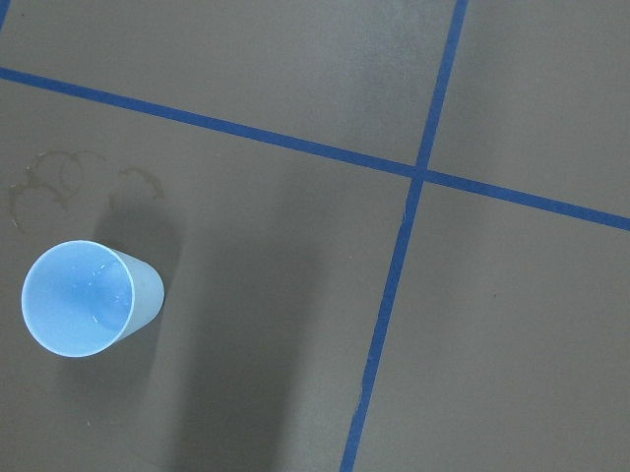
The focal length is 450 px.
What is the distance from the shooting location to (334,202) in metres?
0.38

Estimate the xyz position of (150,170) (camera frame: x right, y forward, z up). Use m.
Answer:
(-0.142, 0.392, 0.055)

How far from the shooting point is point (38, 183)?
39.5 centimetres

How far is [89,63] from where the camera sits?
1.319 ft

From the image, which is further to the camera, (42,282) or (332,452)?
(332,452)

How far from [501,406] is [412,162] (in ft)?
0.69

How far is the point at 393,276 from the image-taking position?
376 millimetres

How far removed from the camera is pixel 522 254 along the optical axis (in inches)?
14.70

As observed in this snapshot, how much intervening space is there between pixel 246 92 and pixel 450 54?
17.9 cm

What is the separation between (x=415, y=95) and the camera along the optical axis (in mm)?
388

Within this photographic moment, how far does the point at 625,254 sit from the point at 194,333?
0.36 metres

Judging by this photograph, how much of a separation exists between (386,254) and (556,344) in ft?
0.51

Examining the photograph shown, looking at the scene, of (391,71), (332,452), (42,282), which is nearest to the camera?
(42,282)

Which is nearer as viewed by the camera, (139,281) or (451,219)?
(139,281)

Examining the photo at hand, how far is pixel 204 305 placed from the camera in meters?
0.38

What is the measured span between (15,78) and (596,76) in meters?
0.51

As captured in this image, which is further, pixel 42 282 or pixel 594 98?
pixel 594 98

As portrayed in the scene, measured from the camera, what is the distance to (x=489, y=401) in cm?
36.4

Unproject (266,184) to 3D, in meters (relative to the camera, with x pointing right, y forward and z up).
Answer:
(-0.042, 0.387, 0.043)

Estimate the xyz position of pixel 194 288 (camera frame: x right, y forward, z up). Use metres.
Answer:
(-0.101, 0.382, -0.046)

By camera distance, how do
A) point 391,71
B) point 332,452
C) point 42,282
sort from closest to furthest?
point 42,282 → point 332,452 → point 391,71

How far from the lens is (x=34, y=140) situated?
39.8cm

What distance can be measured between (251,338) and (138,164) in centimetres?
17.9
